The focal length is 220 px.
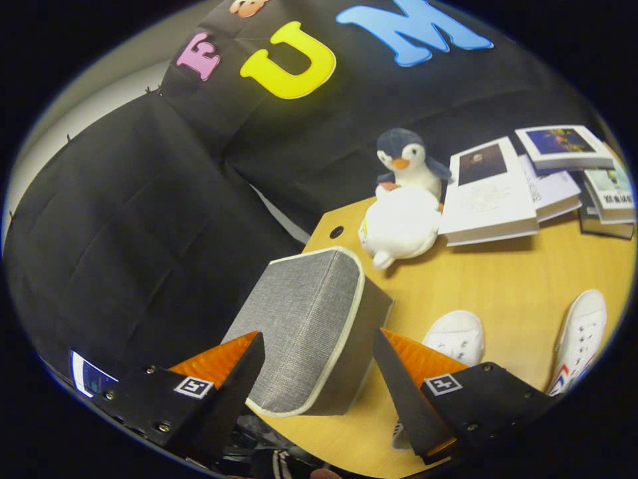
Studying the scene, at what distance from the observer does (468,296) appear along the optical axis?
0.265 meters

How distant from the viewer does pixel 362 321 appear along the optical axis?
0.287 m

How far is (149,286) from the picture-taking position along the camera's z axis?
2.398 feet

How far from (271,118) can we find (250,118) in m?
0.113

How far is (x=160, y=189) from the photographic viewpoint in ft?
2.725

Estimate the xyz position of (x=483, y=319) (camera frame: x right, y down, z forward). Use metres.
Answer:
(0.228, 0.124, 0.219)

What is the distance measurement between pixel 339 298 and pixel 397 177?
344mm

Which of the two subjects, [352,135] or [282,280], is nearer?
[282,280]

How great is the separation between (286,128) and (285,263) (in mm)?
619

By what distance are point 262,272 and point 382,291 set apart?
82.1 cm

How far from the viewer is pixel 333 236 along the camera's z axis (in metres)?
0.733

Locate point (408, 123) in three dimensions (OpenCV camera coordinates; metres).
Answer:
(0.240, -0.365, 0.479)

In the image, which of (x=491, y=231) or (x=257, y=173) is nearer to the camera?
(x=491, y=231)

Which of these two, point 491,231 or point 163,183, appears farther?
point 163,183

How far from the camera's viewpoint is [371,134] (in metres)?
0.570

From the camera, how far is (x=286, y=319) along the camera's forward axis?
247 mm

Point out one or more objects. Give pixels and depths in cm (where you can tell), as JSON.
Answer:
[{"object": "plush penguin", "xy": [405, 202], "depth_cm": 37.5}, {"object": "white canvas shoe", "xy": [455, 336]}, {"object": "grey storage box", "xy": [310, 325], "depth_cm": 22.1}, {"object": "wooden table", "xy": [507, 286]}]

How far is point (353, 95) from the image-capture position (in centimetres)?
48.4
